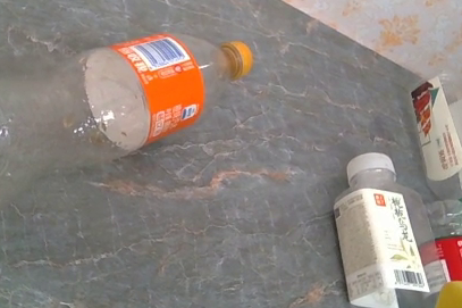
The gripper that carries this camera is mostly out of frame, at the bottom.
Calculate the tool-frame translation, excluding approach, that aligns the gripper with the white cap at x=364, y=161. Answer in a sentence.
It's 13.3 centimetres to the right and 11.8 centimetres down.

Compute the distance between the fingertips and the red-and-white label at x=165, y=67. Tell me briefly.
Something like 20.8 centimetres.

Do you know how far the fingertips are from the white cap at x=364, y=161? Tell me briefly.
Around 32.8 centimetres to the white cap at x=364, y=161.

